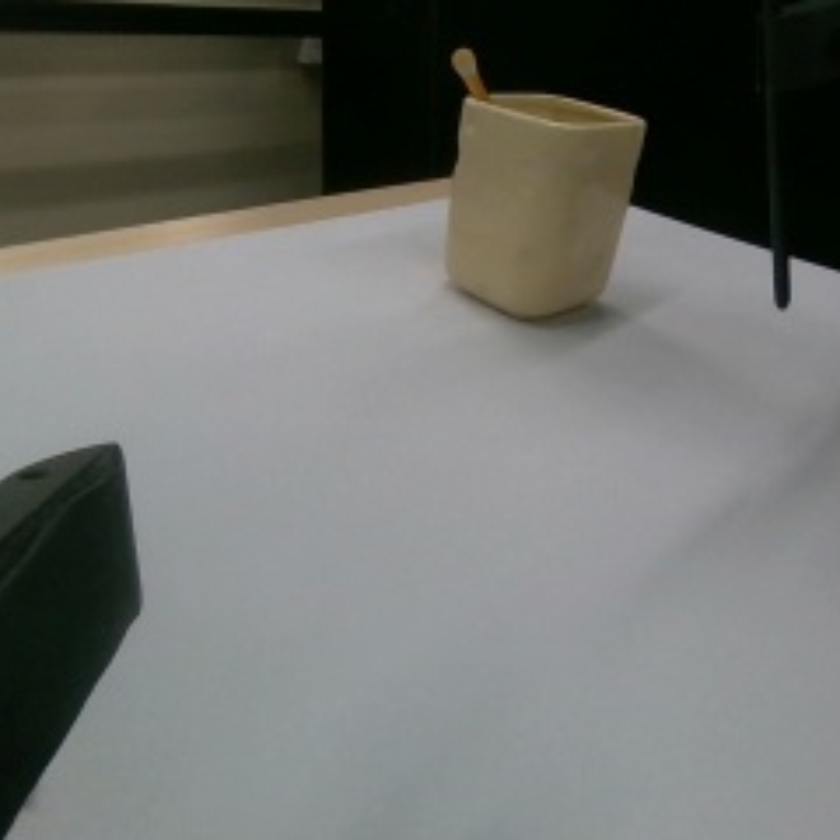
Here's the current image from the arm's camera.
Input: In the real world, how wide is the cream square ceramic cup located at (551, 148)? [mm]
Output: 98 mm
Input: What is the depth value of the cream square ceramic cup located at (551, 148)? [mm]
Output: 384 mm
